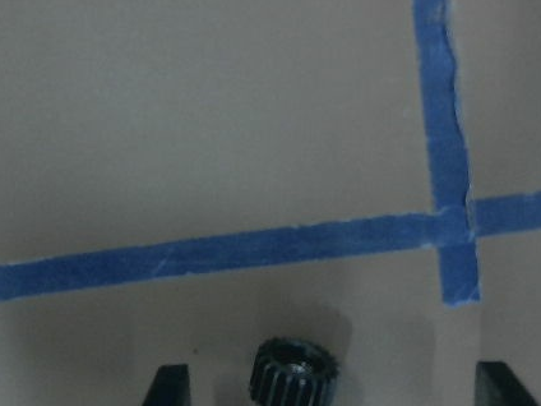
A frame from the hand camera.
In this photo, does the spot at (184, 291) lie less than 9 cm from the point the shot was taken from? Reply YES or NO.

NO

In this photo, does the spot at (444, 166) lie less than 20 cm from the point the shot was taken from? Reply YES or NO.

YES

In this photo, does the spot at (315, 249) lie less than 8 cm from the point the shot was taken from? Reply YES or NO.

NO

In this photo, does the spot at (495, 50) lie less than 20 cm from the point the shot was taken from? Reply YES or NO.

YES

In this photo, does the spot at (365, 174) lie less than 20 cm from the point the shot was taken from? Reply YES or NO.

YES

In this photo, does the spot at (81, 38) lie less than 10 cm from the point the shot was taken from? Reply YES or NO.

NO

